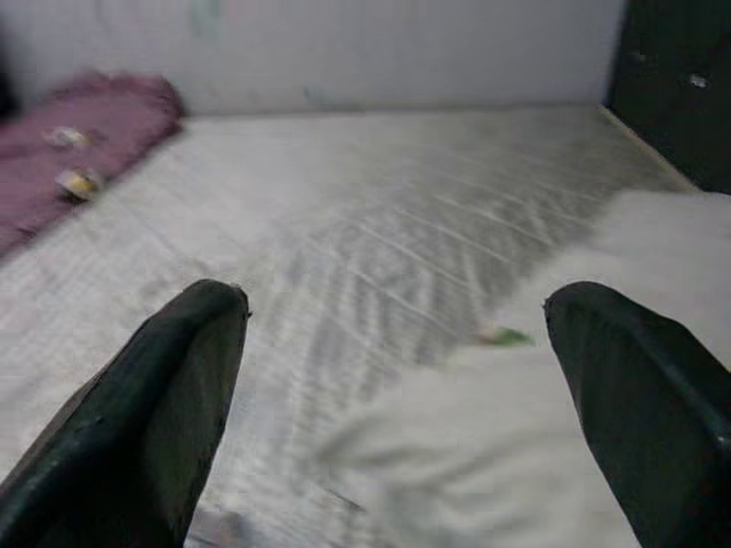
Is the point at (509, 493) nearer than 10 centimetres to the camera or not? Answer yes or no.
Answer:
no
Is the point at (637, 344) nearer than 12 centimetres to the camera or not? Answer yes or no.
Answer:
yes
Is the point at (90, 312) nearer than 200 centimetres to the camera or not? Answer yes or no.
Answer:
yes
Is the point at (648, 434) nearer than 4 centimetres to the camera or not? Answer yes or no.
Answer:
no
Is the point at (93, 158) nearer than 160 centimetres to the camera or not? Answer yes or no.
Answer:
yes
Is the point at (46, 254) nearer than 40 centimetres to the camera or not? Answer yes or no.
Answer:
no
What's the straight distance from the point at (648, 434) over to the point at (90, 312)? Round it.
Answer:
about 78 centimetres
